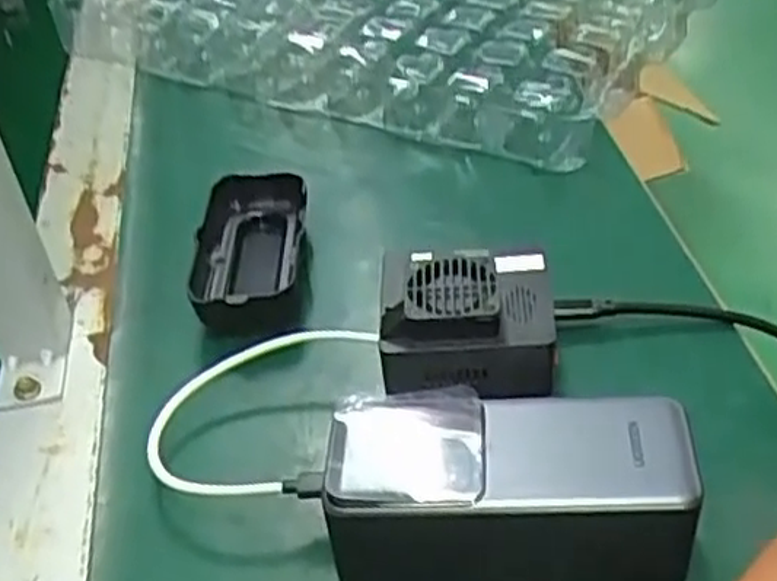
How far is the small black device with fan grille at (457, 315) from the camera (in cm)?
43.3
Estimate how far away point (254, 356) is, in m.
0.392
